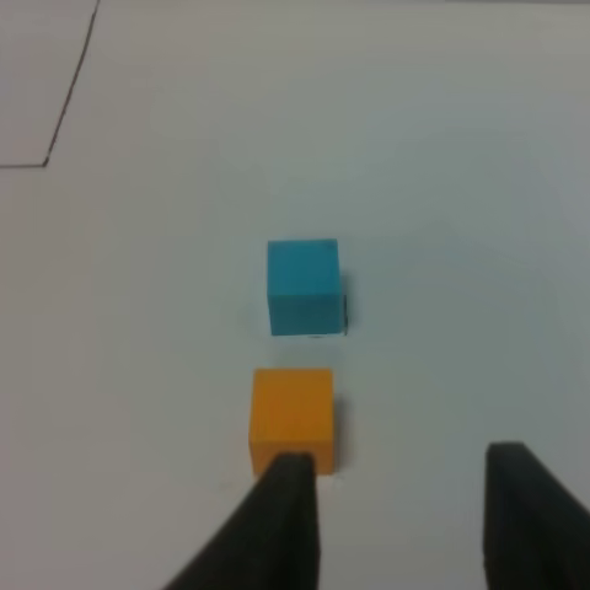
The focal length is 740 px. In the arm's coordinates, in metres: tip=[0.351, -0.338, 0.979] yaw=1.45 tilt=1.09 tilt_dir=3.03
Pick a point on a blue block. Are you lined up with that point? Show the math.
Blue block: pixel (304, 285)
Where the gripper would land, going straight down: below the image
Error right in the image ≈ -0.041 m
Error up in the image ≈ 0.212 m
Image right, in the arm's axes = (cos(yaw), sin(yaw)) = (cos(1.45), sin(1.45)) = (0.121, 0.993)
Image up, in the arm's axes = (-sin(yaw), cos(yaw)) = (-0.993, 0.121)
Move = error right × image right + error up × image up = -0.041 × (0.121, 0.993) + 0.212 × (-0.993, 0.121) = (-0.215, -0.015) m
Goal = tip + move = (0.351, -0.338) + (-0.215, -0.015) = (0.136, -0.353) m
Length of the move = √((-0.215)² + (-0.015)²) = 0.216 m
Lined up (within 0.02 m)? 0.216 ≥ 0.02, so no
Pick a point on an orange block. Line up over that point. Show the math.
Orange block: pixel (294, 419)
Where the gripper would land, going straight down: below the image
Error right in the image ≈ -0.042 m
Error up in the image ≈ 0.131 m
Image right, in the arm's axes = (cos(yaw), sin(yaw)) = (cos(1.45), sin(1.45)) = (0.121, 0.993)
Image up, in the arm's axes = (-sin(yaw), cos(yaw)) = (-0.993, 0.121)
Move = error right × image right + error up × image up = -0.042 × (0.121, 0.993) + 0.131 × (-0.993, 0.121) = (-0.135, -0.026) m
Goal = tip + move = (0.351, -0.338) + (-0.135, -0.026) = (0.216, -0.364) m
Length of the move = √((-0.135)² + (-0.026)²) = 0.137 m
Lined up before the move (within 0.02 m)? 0.137 ≥ 0.02, so no
